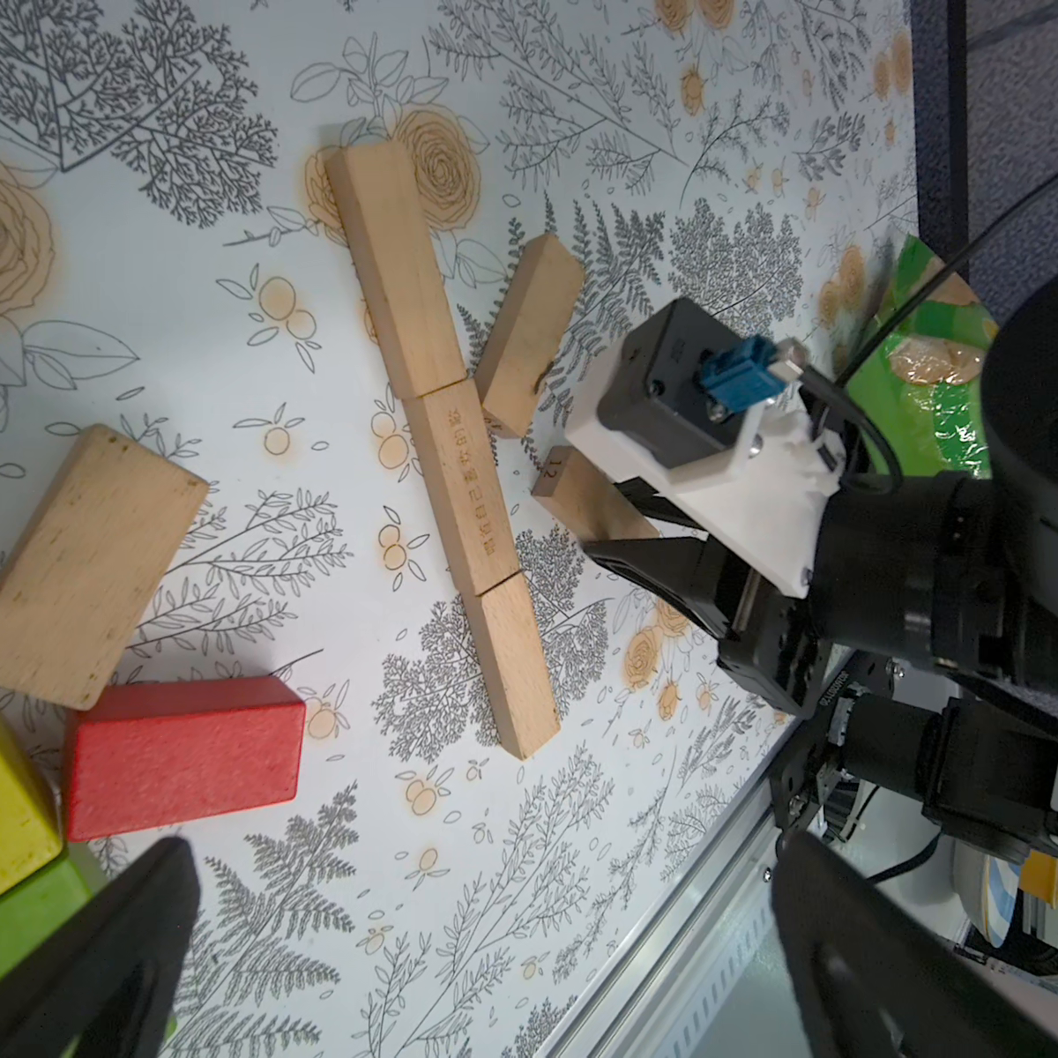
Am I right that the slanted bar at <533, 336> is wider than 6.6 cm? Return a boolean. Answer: false
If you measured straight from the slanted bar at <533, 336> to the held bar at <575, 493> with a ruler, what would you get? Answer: 7 cm
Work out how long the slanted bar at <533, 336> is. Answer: 8 cm
